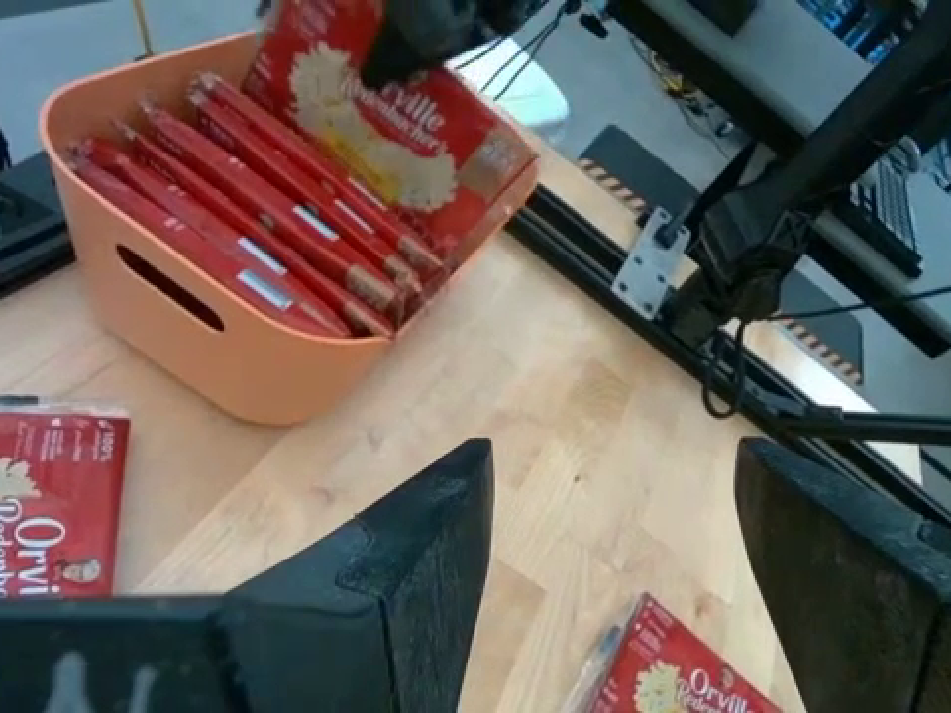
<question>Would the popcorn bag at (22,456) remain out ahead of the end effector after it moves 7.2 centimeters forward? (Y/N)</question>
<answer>Y</answer>
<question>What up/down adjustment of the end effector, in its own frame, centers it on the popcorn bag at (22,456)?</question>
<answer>8.5 centimeters down</answer>
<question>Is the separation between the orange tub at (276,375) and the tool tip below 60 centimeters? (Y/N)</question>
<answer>Y</answer>
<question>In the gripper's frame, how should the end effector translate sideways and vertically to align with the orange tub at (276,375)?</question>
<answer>15.4 centimeters left, then 6.0 centimeters down</answer>
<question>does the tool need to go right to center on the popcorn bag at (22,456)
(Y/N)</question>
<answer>N</answer>
